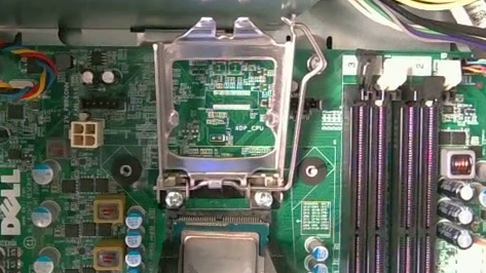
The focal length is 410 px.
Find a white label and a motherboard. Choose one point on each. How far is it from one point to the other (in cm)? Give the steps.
White label: pixel (10, 227), depth ≈ 16.2 cm
Motherboard: pixel (55, 199), depth ≈ 16.3 cm
Gap across the image ≈ 2.1 cm
Depth gap = 16.3 − 16.2 = 0.1 cm
Distance = √(gap across the image² + depth gap²) = √(2.1² + 0.1²) = 2.1 cm
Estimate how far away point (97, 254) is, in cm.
15.7
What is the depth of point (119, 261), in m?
0.16
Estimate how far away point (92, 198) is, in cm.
16.3
